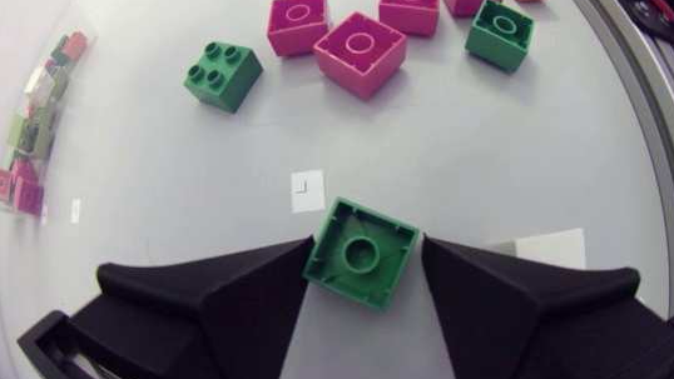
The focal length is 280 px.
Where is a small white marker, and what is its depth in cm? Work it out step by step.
Pixel: (307, 189)
Edges: (306, 171), (309, 211)
Size in the image = √((309 − 306)² + (211 − 171)²) = 40 px
True size ≈ 1.8 cm
Distance = focal length × true size / size in the image = 280 × 1.8 / 40 = 12.6 cm
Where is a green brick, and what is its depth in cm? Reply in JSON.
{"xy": [361, 257], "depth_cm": 9.6}
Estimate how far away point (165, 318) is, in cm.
3.7
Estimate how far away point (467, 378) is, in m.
0.059
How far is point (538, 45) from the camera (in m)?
0.146
